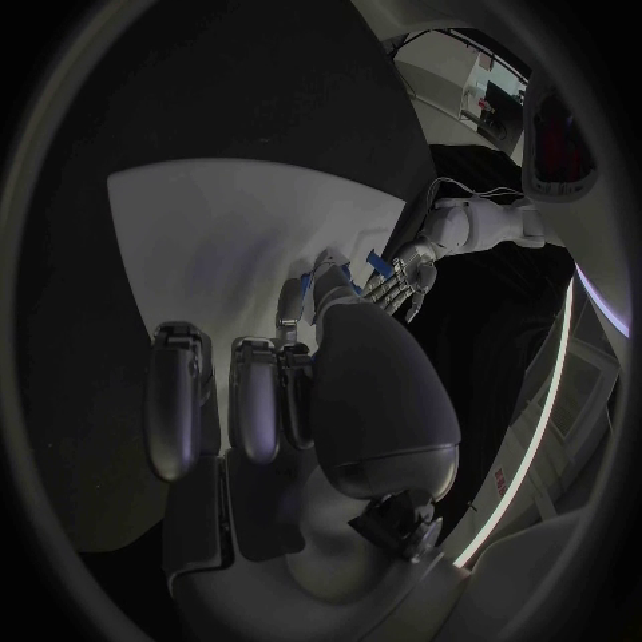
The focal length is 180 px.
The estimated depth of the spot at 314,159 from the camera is 112mm.
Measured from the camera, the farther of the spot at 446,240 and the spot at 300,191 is the spot at 446,240.
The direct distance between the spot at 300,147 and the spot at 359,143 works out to 77mm.
